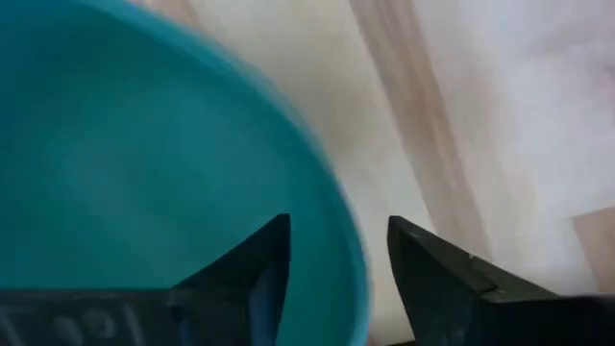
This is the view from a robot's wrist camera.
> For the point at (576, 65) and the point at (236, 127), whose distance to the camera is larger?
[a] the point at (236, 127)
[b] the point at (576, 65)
a
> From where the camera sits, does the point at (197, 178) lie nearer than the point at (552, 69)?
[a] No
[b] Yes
a
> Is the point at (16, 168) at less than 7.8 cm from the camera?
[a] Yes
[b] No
b
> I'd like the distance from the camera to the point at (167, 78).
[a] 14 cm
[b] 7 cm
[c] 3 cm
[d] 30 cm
a
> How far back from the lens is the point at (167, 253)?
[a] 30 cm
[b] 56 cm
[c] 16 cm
c
